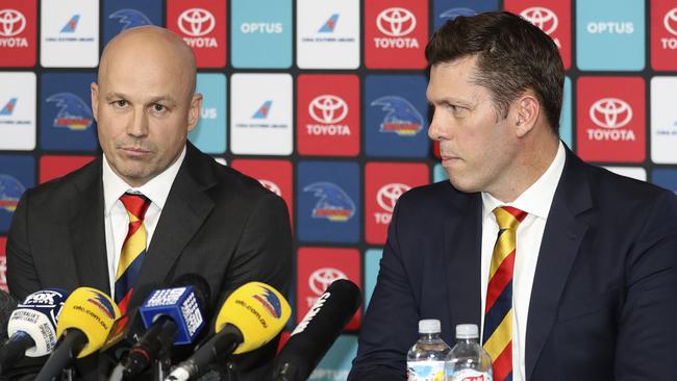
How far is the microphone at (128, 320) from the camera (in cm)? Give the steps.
Edges: (153, 284), (109, 364)
Real span parallel to the image plane ≈ 12.5 cm
Span in the image = √((153 − 109)² + (364 − 284)²) = 91 px
Focal length ≈ 3450 px
Depth = focal length × real span ÷ span in the image = 3450 × 12.5 ÷ 91 = 473.9 cm
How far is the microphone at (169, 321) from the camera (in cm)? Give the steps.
Edges: (208, 285), (121, 380)
Real span parallel to the image plane ≈ 17.7 cm
Span in the image = √((208 − 121)² + (380 − 285)²) = 129 px
Depth = focal length × real span ÷ span in the image = 3450 × 17.7 ÷ 129 = 473.4 cm
